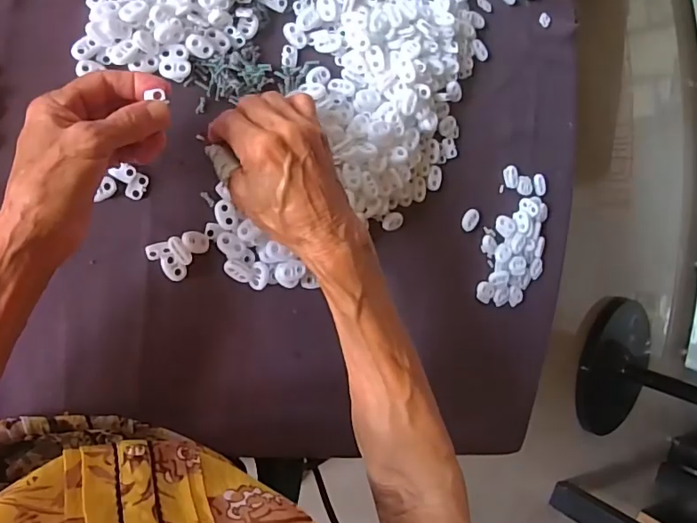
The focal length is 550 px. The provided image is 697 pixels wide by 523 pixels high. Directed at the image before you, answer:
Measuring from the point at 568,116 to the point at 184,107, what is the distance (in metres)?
0.444

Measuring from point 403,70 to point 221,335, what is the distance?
0.262m

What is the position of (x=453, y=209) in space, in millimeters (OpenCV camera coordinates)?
(101, -49, 511)

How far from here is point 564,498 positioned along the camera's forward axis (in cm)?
144.8

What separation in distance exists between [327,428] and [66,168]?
30.7 cm

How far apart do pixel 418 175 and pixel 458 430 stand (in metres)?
0.275

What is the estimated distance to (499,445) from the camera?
586 millimetres

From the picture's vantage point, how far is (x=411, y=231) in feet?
1.636

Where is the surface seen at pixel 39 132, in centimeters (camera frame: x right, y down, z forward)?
(-15.8, -7.2, 24.8)

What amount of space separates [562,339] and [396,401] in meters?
1.219

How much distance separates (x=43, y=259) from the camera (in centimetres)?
25.3

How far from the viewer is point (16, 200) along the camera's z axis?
23.6cm

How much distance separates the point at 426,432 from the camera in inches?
14.42

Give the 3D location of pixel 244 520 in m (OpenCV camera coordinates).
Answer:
(-0.054, 0.151, 0.291)

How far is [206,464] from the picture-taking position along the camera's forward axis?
1.070 feet

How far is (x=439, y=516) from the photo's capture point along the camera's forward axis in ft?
1.108

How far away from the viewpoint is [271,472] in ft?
1.532
